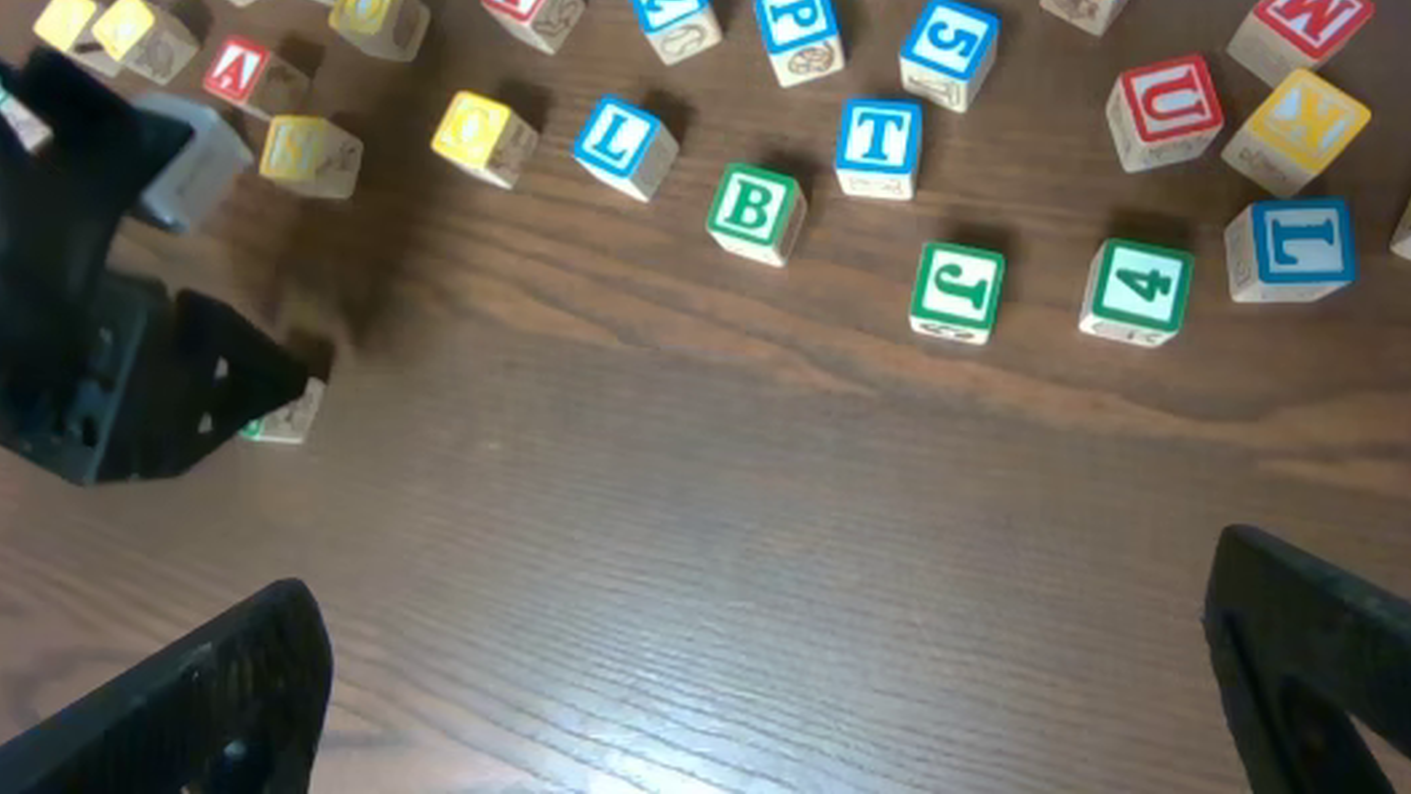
Q: What's the camera depth reading for the green cube located at (x=955, y=295), in meters? Tell me briefly.
A: 0.319 meters from the camera.
Q: Give me the width of the green cube located at (x=955, y=295), please. Report lengths in meters. Tell me briefly.
A: Approximately 0.031 meters.
